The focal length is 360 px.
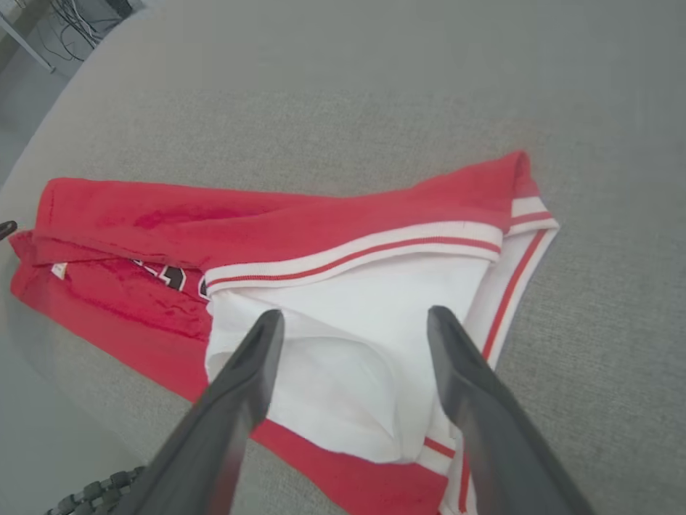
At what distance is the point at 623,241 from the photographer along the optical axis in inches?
6.08

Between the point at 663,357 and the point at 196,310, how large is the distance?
0.792 ft

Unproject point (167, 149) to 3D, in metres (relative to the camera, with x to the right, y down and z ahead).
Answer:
(-0.150, -0.091, 0.315)

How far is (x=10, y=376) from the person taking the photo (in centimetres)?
87.2

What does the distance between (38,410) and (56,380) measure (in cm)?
71.3

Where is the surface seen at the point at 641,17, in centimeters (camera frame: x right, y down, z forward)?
(16.9, -13.7, 20.1)

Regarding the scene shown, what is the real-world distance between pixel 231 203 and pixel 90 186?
6.64 inches

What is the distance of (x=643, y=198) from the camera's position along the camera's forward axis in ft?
0.520

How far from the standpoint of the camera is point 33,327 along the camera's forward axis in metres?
0.317

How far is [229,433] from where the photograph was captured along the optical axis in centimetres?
6.4

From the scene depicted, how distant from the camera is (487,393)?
6.9 centimetres

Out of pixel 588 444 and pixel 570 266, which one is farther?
pixel 570 266

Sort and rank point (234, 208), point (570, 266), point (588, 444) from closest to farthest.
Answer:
point (588, 444) → point (570, 266) → point (234, 208)

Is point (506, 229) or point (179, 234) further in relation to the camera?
point (179, 234)

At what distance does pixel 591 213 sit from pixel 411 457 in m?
0.138

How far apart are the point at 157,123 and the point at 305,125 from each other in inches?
6.61

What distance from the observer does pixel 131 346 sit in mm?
246

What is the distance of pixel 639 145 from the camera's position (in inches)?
6.64

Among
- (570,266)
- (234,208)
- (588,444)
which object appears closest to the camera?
(588,444)

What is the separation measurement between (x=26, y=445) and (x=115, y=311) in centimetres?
83.3

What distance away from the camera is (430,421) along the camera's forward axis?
146 millimetres

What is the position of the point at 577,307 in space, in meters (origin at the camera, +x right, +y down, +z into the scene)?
(0.102, 0.022, 0.151)

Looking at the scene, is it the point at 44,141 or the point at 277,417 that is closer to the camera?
the point at 277,417
